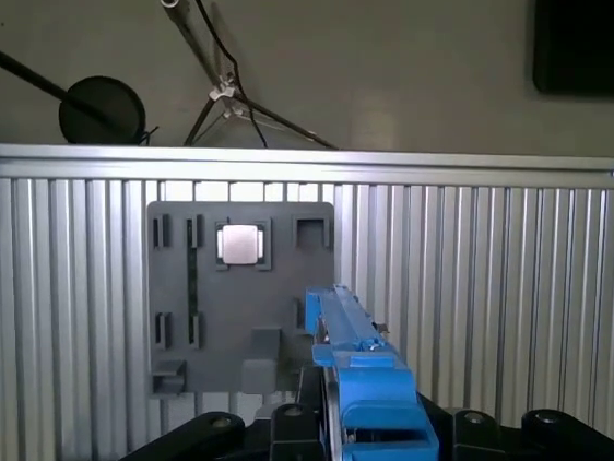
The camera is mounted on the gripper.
> how far away is pixel (62, 28) from the camera in this shot
Answer in millimeters. Format: JSON
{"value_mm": 1247}
> Distance of pixel (161, 275) from the lens, in millimeters? Format: JSON
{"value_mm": 474}
> Where along the depth axis is pixel (149, 322), counting from the camera, in millimeters? Format: JSON
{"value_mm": 473}
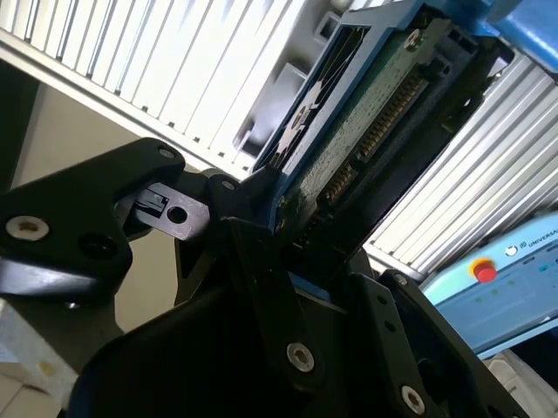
> how far away is pixel (534, 275) from the camera in this shot
Answer in millimeters. Format: JSON
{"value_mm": 541}
> Distance of pixel (361, 89) from the lens, in millimeters? Format: JSON
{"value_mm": 116}
> Where along the depth axis is pixel (59, 139), counting from the camera, in millimeters? Format: JSON
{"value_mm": 1413}
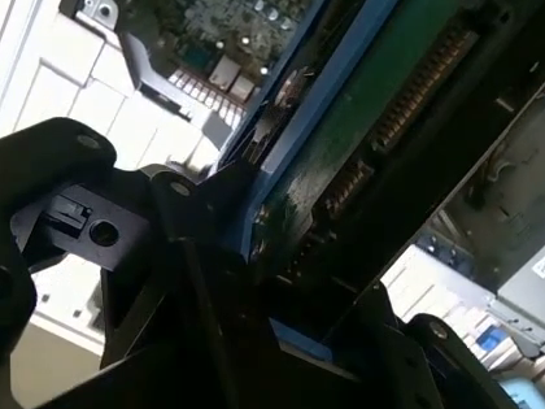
> how far away is pixel (27, 51) from the camera in this shot
Answer in millimeters. Format: JSON
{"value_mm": 472}
> Distance of pixel (301, 98) from the lens, in millimeters? Format: JSON
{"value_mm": 151}
> Where along the depth axis is pixel (197, 230), counting from the camera, in millimeters? Format: JSON
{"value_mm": 106}
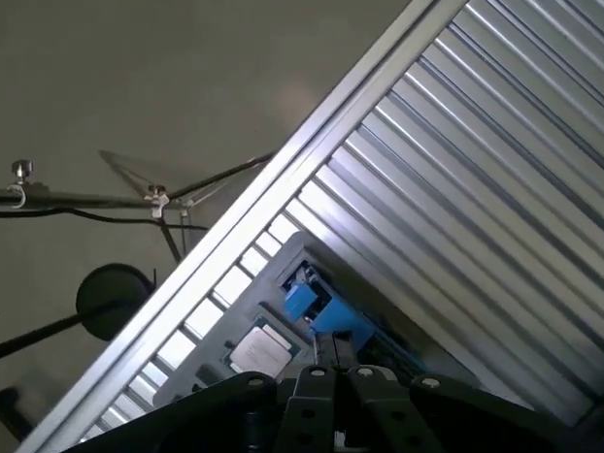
> how far away is pixel (565, 207) from the camera in this shot
Answer in millimeters. Format: JSON
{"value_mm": 345}
> Distance of pixel (129, 142) from the lens, in millimeters? Format: JSON
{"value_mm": 1150}
> Where along the depth axis is pixel (387, 263), counting from the camera, in millimeters? Format: JSON
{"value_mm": 345}
